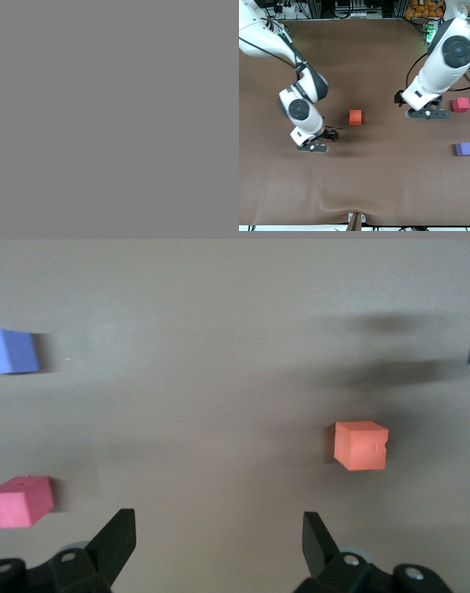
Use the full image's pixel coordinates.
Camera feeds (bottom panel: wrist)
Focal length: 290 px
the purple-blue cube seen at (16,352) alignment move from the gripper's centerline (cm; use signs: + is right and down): [-31.0, -13.7]
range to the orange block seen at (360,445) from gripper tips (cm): 32.8
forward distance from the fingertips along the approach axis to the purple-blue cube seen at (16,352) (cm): 25.6
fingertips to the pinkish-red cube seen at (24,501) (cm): 42.4
